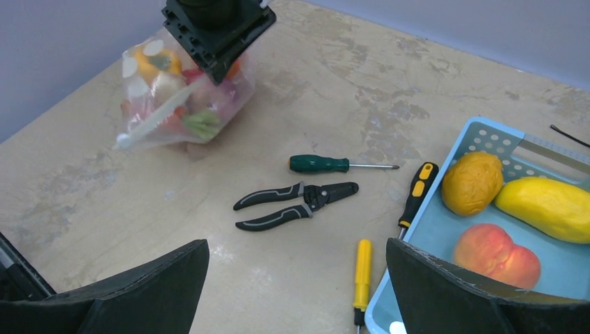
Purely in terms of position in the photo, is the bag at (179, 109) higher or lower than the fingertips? higher
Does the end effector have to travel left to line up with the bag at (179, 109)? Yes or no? yes
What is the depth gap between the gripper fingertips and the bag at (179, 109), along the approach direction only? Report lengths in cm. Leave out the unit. 26.3
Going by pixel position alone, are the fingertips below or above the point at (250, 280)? above
